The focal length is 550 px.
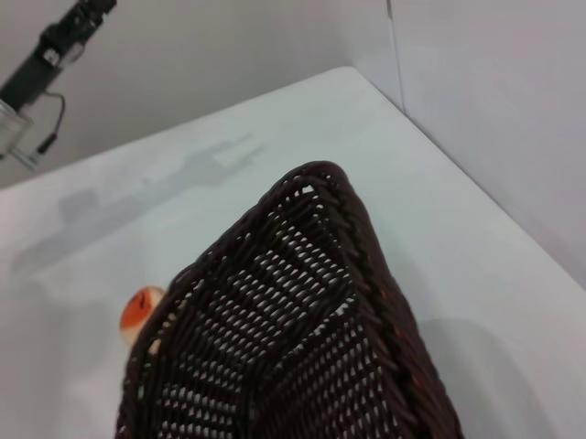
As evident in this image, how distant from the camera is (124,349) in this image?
0.50 meters

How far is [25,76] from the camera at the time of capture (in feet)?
1.81
